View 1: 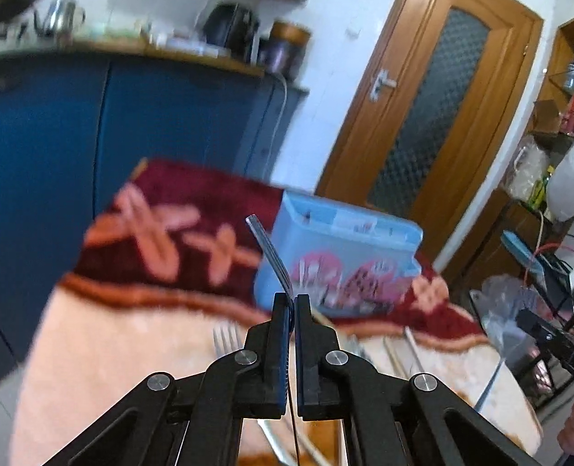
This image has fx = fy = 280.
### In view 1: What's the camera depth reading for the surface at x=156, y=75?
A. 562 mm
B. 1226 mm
A

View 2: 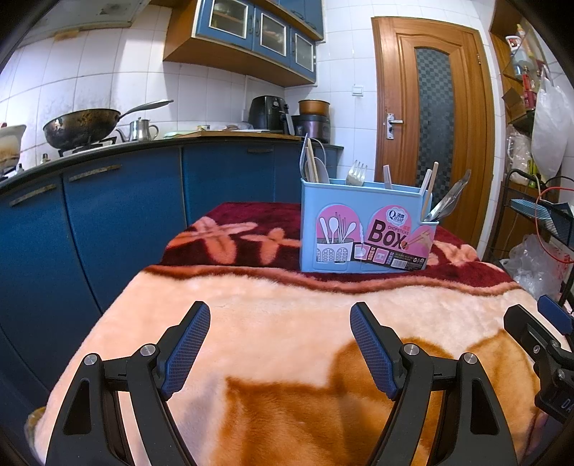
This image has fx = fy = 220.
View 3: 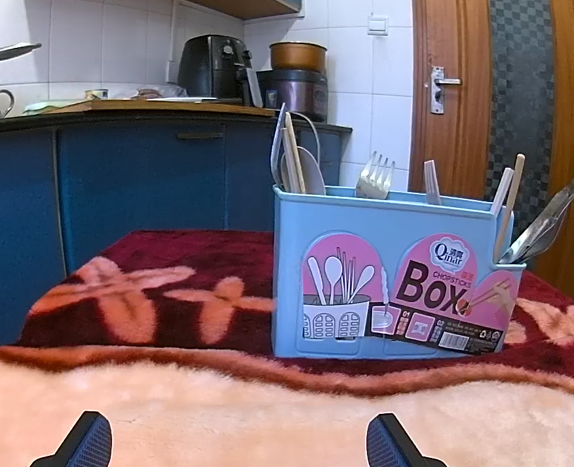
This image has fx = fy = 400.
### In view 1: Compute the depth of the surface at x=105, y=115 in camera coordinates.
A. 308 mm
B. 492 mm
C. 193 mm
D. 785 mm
B

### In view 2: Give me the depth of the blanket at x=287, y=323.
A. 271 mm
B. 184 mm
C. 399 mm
B

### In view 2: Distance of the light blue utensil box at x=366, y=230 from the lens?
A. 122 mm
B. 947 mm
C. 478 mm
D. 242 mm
D

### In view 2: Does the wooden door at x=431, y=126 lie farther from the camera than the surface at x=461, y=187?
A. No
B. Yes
B

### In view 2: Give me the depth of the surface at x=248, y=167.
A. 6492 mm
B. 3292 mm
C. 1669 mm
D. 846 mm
D

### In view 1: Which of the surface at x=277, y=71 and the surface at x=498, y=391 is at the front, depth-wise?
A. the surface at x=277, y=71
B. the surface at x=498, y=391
B

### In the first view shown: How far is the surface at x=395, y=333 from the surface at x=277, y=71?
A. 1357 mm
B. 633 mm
A

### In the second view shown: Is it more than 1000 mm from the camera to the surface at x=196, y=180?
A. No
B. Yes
A

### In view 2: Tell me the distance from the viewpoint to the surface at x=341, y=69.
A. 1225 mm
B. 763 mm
A

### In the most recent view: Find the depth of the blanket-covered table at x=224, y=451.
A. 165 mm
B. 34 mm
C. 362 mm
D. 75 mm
A

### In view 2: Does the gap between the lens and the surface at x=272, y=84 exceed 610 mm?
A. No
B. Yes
B

